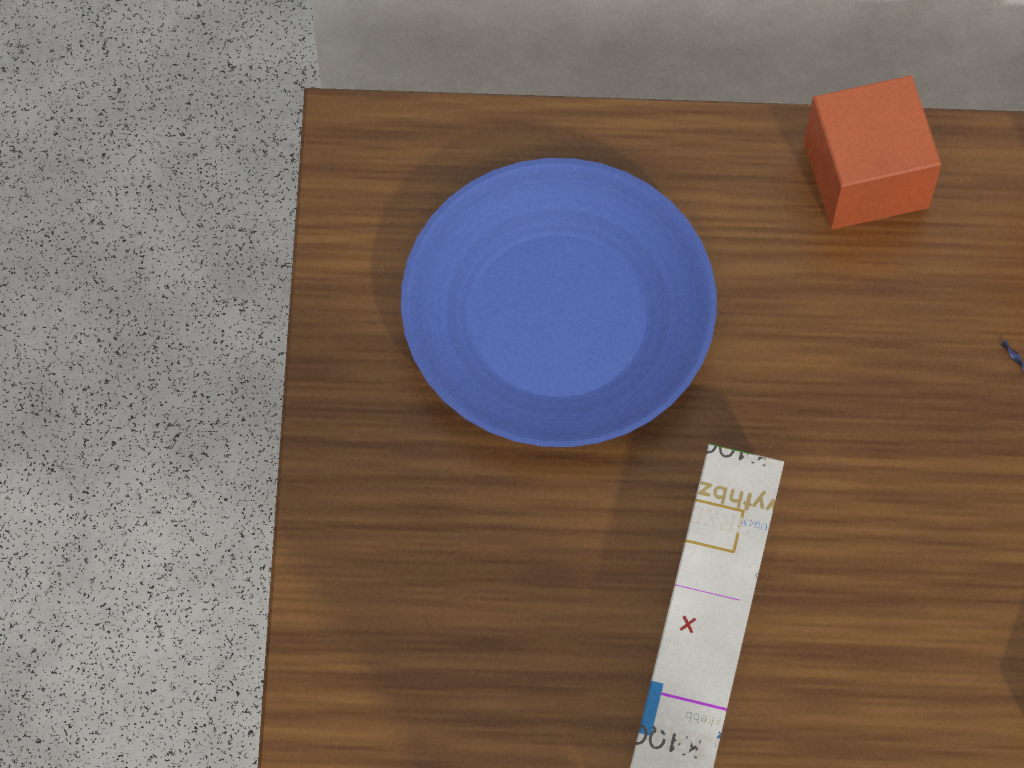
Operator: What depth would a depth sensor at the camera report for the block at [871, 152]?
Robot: That's 5.1 ft.
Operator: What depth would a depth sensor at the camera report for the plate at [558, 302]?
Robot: That's 5.2 ft.
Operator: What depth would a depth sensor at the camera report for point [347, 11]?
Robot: That's 5.9 ft.
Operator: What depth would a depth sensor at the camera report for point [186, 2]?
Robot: That's 8.4 ft.
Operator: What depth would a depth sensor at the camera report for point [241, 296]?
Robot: That's 8.0 ft.
